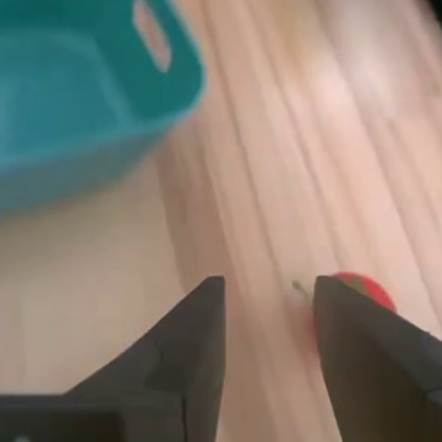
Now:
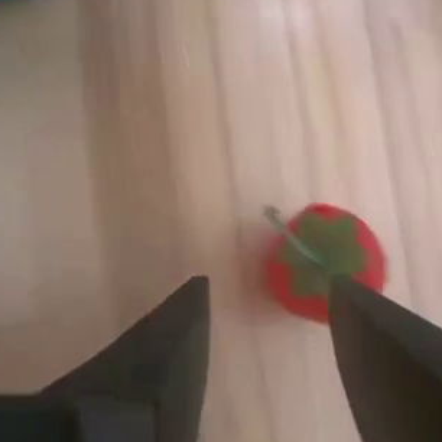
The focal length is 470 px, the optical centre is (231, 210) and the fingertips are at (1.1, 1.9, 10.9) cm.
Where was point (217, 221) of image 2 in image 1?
[269, 299]
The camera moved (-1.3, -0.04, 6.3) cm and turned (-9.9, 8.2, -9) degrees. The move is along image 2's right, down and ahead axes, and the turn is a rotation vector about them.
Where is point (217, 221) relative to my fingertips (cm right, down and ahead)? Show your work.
Match in image 1: (269, 299)
Lens distortion: small
Without the rotation = (269, 299) rotated by (9.9, -8.2, 9) degrees = (194, 216)
Shift in x = 194 − 217 = -23 px
Pixels from centre = 194 − 231 = -37 px
Depth = (focal length × move right − pixels from centre × move ahead) ÷ shift = (470 × (-1.3) − (-37) × 6.3) ÷ (-23) = (-611 − (-233.1)) ÷ (-23) = -377.9 ÷ (-23) = 16.4 cm
Right of the camera = (x − centre x) × depth ÷ focal length = (217 − 231) × 16.4 ÷ 470 = -0.5 cm
Down from the camera = (y − centre y) × depth ÷ focal length = (221 − 210) × 16.4 ÷ 470 = 0.4 cm
From the fingertips = (right, down, depth) − fingertips = (-0.5, 0.4, 16.4) − (1.1, 1.9, 10.9) = (-1.6, -1.5, 5.5) cm
If I closed now, would that point be between the fingertips? no
